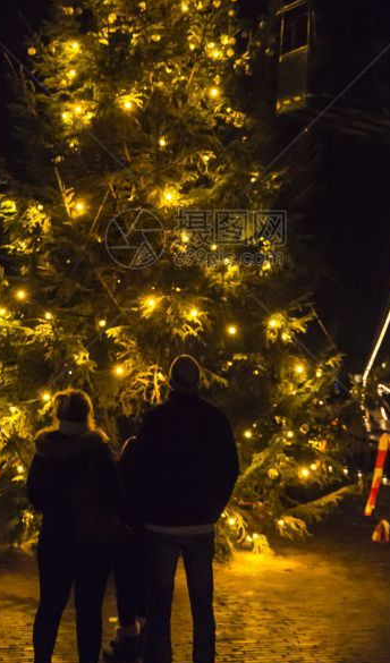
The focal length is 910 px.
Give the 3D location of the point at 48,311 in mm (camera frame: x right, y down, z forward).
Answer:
(-1469, -208, 9161)

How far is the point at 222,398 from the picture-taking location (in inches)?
368

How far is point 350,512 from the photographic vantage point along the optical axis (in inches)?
492

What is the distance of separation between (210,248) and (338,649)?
4.19 metres

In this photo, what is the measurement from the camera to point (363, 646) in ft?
21.6

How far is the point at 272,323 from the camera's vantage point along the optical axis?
31.1ft

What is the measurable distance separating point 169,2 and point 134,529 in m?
5.95

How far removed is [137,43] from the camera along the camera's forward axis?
923cm

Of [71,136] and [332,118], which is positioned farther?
[332,118]

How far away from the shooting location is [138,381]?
925cm

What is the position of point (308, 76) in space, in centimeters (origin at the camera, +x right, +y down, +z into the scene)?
(241, -537, 1883)

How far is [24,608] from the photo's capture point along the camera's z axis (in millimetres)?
7430

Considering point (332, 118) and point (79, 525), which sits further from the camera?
point (332, 118)

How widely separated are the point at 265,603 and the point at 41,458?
311 centimetres

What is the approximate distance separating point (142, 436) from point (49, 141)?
5251 mm

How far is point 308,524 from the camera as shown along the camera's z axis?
451 inches

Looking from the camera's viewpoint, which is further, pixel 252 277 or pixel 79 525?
pixel 252 277

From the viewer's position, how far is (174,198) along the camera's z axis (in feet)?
30.4

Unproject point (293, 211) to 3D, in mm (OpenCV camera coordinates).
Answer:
(1081, -1323, 9979)

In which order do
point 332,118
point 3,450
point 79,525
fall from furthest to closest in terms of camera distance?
1. point 332,118
2. point 3,450
3. point 79,525

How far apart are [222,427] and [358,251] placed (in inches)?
980

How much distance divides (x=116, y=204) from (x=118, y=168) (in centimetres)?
38

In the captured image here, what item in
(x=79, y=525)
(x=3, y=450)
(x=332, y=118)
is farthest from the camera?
(x=332, y=118)
